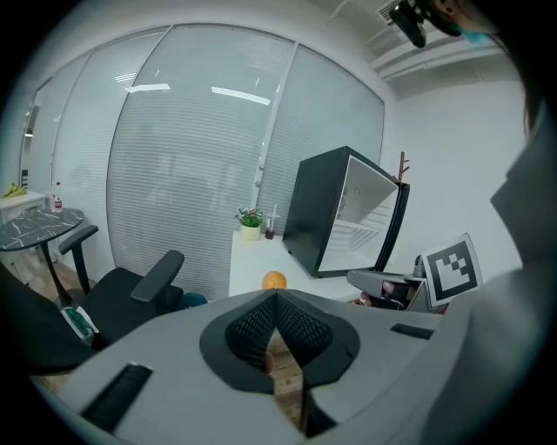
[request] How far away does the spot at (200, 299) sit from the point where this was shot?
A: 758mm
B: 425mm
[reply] A
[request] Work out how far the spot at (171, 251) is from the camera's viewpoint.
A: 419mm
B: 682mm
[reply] A
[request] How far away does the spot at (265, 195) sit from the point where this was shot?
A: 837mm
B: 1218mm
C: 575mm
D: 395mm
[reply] A
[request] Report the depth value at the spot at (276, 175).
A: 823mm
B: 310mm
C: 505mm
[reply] A
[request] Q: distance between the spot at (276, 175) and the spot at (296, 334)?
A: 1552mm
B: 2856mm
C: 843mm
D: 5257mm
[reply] C
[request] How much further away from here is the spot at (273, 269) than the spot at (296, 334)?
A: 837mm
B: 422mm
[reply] B
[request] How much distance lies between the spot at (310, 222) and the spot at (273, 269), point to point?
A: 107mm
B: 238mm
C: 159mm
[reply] B
